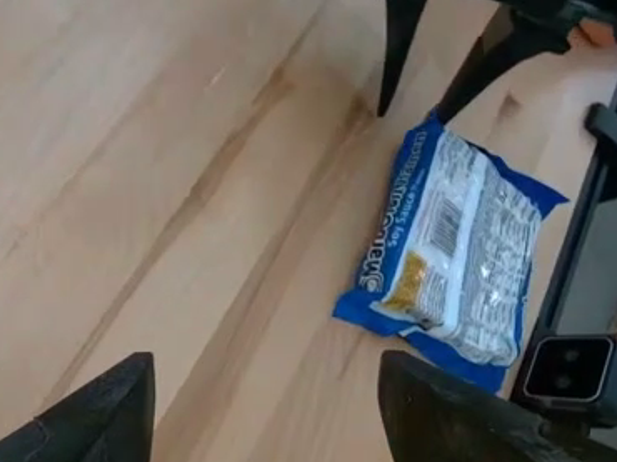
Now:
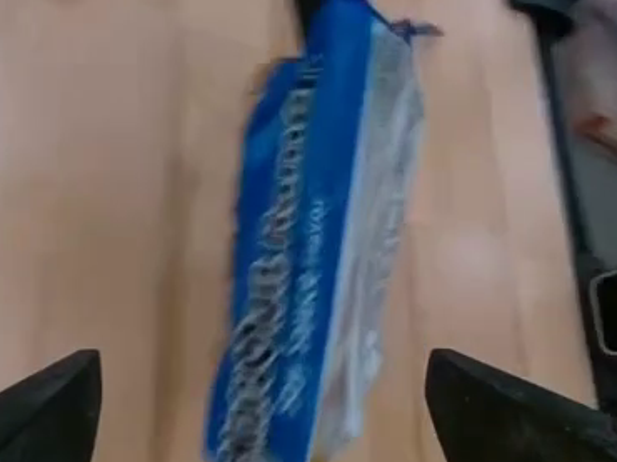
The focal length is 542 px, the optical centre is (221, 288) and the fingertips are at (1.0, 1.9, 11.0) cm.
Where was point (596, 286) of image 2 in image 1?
[540, 345]
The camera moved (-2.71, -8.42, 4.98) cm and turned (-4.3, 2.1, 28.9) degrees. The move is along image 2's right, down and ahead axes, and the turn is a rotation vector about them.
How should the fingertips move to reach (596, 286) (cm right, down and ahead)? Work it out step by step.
Match in image 1: (540, 345)
Lens distortion: small
Corrected for the turn = (540, 345) rotated by (4.3, -2.1, -28.9) degrees = (494, 151)
Shift in y = 151 - 286 = -135 px
Pixels from centre = 151 - 288 = -137 px
Depth = (focal length * move down - pixels from centre * move ahead) / shift = (542 * (-8.42) - (-137) * 4.98) / (-135) = (-4563.64 - (-682.26)) / (-135) = -3881.38 / (-135) = 28.8 cm
Right of the camera: about 20.2 cm
Down from the camera: about -0.1 cm
From the fingertips = (right, down, depth) - fingertips = (20.2, -0.1, 28.8) - (1.0, 1.9, 11.0) = (19.2, -2.0, 17.8) cm
Would the fingertips close on that exact spot? no
